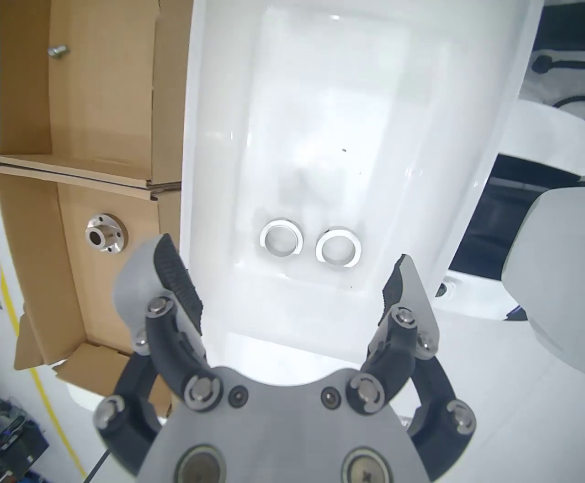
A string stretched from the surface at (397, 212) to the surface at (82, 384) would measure 51 cm.
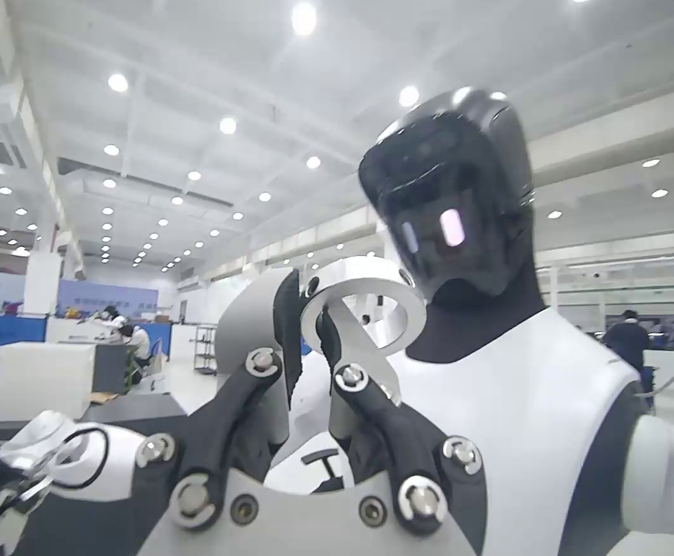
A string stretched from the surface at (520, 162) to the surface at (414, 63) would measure 455 cm.
